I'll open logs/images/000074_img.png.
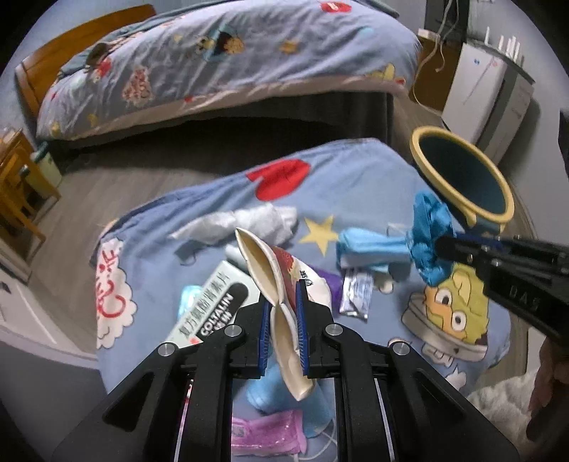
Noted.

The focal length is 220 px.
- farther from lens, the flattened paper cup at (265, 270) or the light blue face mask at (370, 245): the light blue face mask
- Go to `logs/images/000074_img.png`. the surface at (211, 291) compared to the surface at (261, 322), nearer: the surface at (261, 322)
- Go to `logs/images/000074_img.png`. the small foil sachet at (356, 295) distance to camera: 20.8 centimeters
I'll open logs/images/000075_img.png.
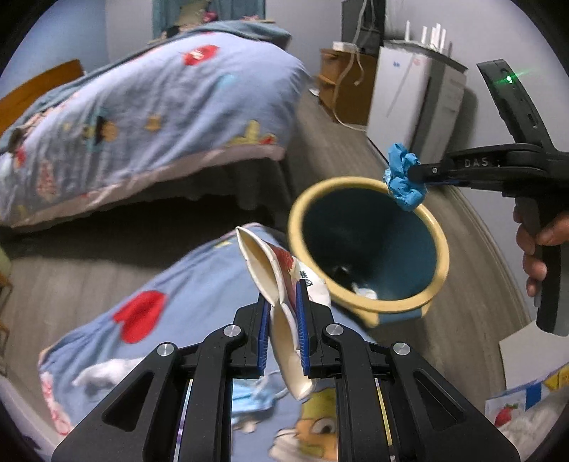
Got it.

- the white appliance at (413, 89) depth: 56.6 centimeters
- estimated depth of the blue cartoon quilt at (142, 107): 33.7 centimeters
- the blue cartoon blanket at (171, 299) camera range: 25.7 centimeters
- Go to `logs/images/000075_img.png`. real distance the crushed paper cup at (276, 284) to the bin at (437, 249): 31.6 centimeters
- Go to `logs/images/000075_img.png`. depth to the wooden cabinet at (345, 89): 107.3 centimeters
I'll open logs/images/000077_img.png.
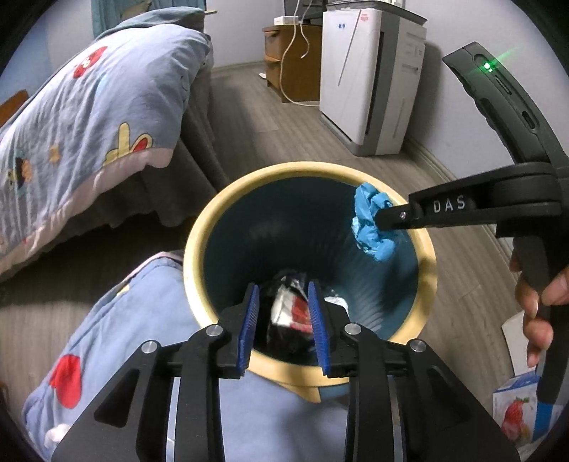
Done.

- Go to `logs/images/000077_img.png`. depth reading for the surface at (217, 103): 118.8 centimeters
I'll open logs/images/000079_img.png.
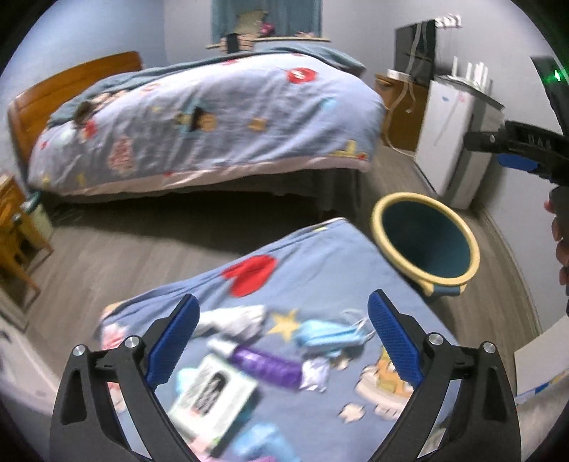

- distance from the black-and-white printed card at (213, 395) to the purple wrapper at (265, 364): 7.6 centimeters
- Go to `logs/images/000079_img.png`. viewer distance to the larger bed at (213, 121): 51.5 centimeters
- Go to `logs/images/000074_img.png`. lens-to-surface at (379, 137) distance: 53.8 centimeters
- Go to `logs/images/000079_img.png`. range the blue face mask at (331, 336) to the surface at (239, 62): 74.1 centimeters
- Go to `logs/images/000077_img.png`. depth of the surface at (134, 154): 18.1 centimeters
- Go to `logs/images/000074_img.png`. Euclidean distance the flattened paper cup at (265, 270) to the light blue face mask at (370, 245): 14.0 centimeters
